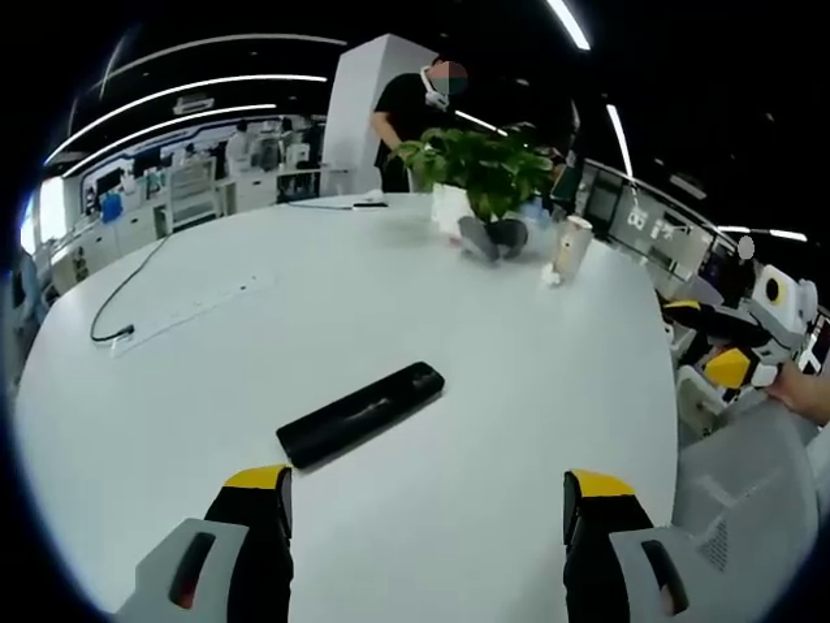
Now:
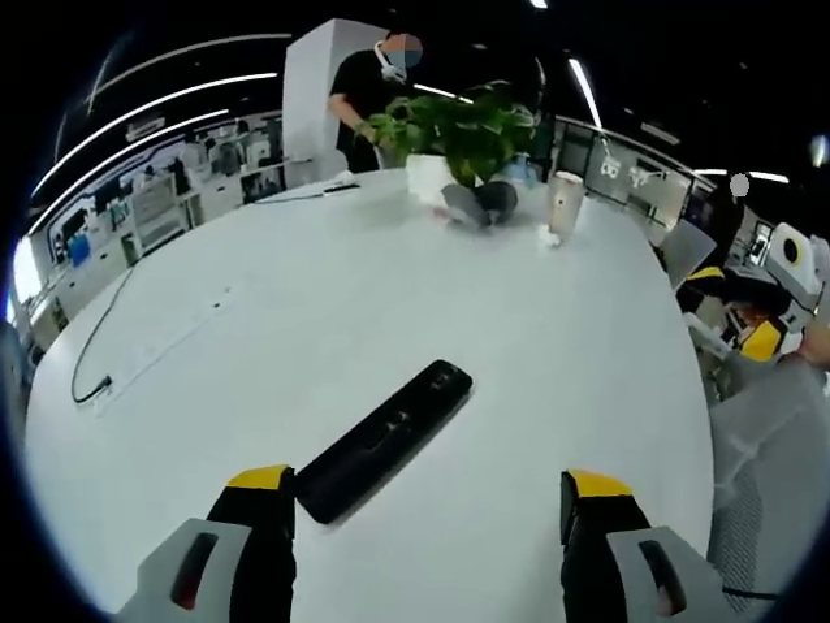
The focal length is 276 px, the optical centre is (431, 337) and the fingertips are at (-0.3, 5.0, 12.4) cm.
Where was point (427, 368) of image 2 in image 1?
[409, 366]
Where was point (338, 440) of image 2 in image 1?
[325, 406]
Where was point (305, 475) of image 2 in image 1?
[289, 429]
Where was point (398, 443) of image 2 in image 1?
[372, 418]
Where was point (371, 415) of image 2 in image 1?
[356, 392]
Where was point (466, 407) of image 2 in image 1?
[435, 403]
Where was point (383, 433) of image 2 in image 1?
[362, 408]
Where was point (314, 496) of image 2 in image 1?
[293, 446]
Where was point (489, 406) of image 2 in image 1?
[458, 407]
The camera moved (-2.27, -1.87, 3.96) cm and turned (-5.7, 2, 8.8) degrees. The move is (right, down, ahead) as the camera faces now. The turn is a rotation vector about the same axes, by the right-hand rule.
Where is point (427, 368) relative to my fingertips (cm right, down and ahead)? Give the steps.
Match in image 1: (409, 366)
Lens distortion: small
Corrected for the turn = (409, 366) rotated by (5.7, -2, -8.8) degrees = (402, 342)
Disparity in y = 342 - 368 = -26 px
Pixels from centre = 342 - 337 = 5 px
Depth = (focal length * move down - pixels from centre * move ahead) / disparity = (276 * (-1.87) - 5 * 3.96) / (-26) = (-516.12 - 19.8) / (-26) = -535.92 / (-26) = 20.6 cm
Right of the camera = (x - centre x) * depth / focal length = (427 - 431) * 20.6 / 276 = -0.3 cm
Down from the camera = (y - centre y) * depth / focal length = (368 - 337) * 20.6 / 276 = 2.3 cm
From the fingertips = (right, down, depth) - fingertips = (-0.3, 2.3, 20.6) - (-0.3, 5.0, 12.4) = (0.0, -2.7, 8.2) cm
Between the fingers? no
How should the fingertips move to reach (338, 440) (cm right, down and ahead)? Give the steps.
Match in image 1: (325, 406)
Lens distortion: small
Corrected for the turn = (325, 406) rotated by (5.7, -2, -8.8) degrees = (326, 394)
Disparity in y = 394 - 440 = -46 px
Pixels from centre = 394 - 337 = 57 px
Depth = (focal length * move down - pixels from centre * move ahead) / disparity = (276 * (-1.87) - 57 * 3.96) / (-46) = (-516.12 - 225.72) / (-46) = -741.84 / (-46) = 16.1 cm
Right of the camera ~ -6.0 cm
Down from the camera ~ 6.6 cm
From the fingertips = (right, down, depth) - fingertips = (-6.0, 6.6, 16.1) - (-0.3, 5.0, 12.4) = (-5.7, 1.6, 3.7) cm
Between the fingers? no
